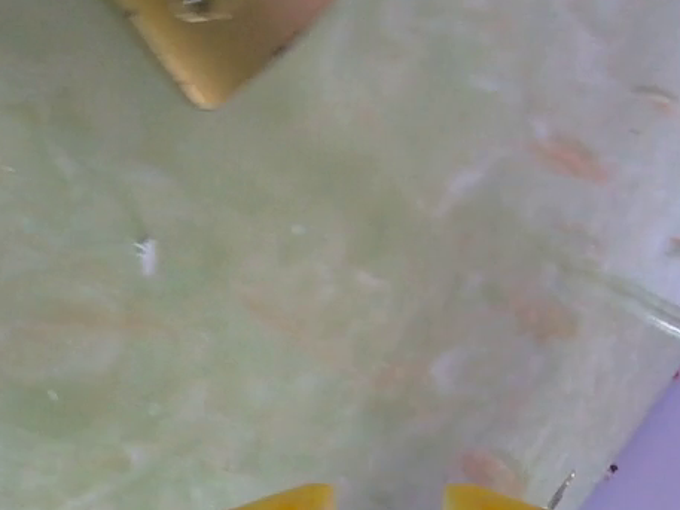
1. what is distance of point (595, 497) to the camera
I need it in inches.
Approximately 31.2 in
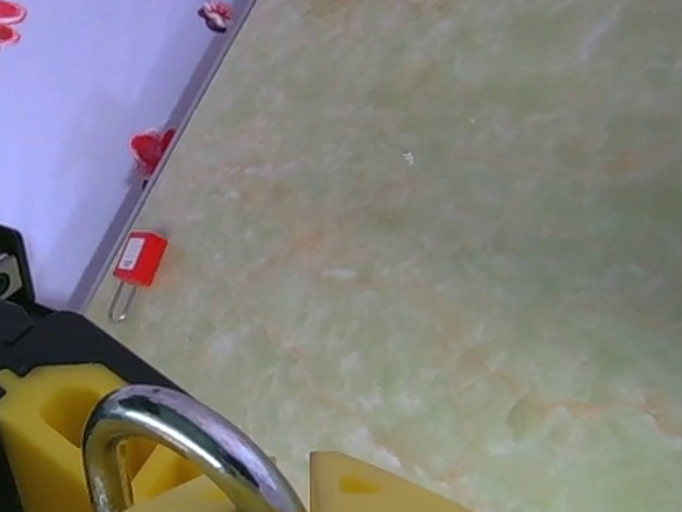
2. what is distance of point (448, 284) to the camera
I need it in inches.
Approximately 14.2 in
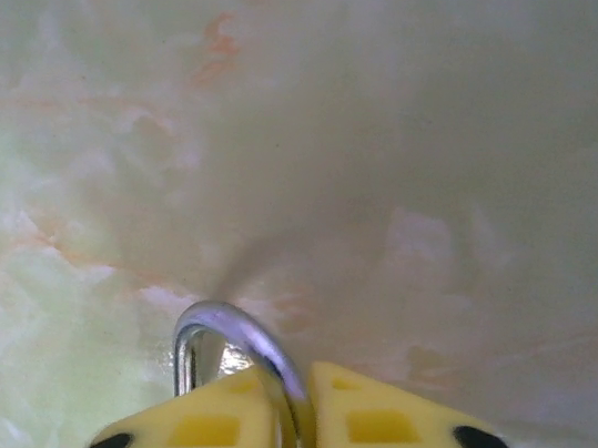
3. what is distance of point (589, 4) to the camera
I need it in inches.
Approximately 2.8 in
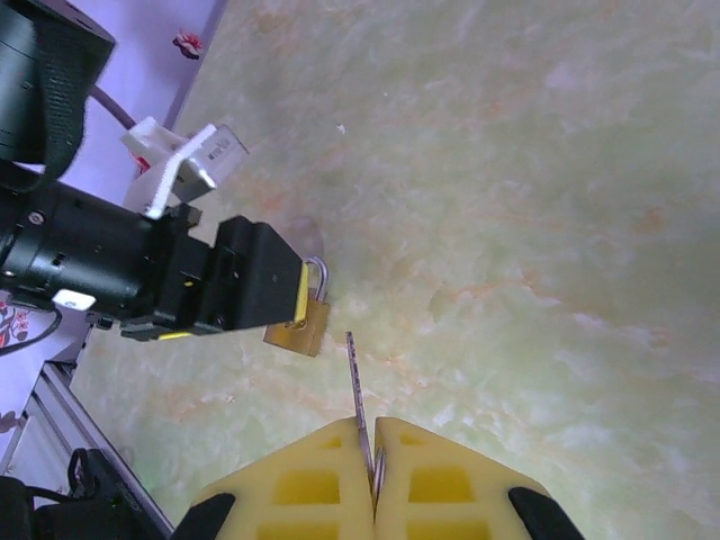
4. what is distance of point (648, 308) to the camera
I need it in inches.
Approximately 8.0 in
